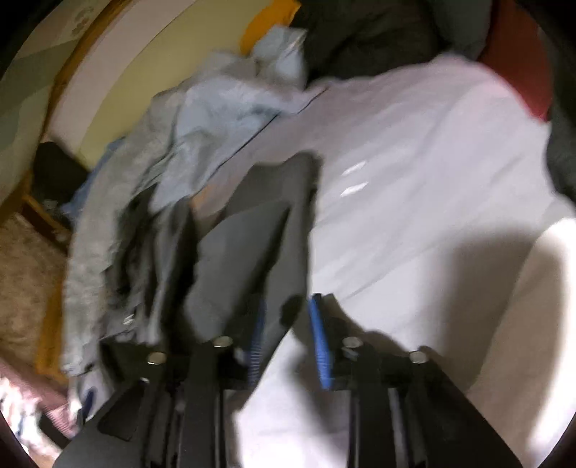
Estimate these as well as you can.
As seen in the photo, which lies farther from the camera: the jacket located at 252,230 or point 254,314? The more distant is the jacket located at 252,230.
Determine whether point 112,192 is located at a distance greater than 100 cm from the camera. Nope
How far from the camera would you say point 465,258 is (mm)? 78 mm from the camera.
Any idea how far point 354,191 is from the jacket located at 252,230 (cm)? Best guess: 7.8 cm.
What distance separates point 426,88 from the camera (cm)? The camera is 15.8 cm from point 426,88.
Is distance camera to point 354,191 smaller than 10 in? Yep
